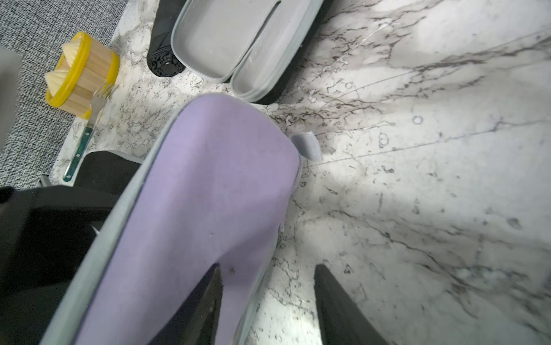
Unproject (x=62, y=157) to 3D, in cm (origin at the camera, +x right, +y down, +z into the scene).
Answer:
(-50.8, -2.0, 47.6)

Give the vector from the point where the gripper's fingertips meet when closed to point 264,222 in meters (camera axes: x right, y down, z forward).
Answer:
(-0.003, -0.021, 0.017)

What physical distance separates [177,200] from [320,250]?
105mm

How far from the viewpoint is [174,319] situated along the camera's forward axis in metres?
0.06

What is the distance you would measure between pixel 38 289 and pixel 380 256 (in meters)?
0.18

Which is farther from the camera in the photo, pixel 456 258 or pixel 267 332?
pixel 267 332

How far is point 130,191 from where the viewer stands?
72 millimetres

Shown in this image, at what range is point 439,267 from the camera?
106 mm

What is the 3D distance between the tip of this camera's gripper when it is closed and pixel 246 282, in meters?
0.03

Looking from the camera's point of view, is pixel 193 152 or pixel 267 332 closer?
pixel 193 152

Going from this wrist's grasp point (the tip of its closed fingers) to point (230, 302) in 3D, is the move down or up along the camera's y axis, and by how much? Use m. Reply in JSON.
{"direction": "down", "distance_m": 0.020}

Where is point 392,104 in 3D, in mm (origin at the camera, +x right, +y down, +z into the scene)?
(89, -42, 138)

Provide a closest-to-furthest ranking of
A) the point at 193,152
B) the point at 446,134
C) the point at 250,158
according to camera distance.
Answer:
the point at 193,152 < the point at 250,158 < the point at 446,134

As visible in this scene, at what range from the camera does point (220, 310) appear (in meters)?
0.10

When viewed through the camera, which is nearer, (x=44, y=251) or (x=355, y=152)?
(x=44, y=251)

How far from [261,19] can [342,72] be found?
4.94 inches

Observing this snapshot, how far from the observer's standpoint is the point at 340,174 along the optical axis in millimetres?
143

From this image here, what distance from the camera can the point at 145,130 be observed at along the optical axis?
1.006 feet

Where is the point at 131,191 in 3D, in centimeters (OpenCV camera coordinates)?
(-5.1, 0.8, 7.2)

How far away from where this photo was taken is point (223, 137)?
0.279 ft

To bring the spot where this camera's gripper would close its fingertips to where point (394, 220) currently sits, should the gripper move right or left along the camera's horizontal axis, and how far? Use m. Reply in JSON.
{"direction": "right", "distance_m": 0.079}

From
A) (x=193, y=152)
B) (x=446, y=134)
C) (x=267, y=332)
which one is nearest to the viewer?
(x=193, y=152)

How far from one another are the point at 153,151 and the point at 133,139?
0.989ft

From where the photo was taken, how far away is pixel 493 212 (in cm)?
10.1

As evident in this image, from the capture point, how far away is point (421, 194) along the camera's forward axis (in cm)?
11.7

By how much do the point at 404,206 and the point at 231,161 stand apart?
109mm
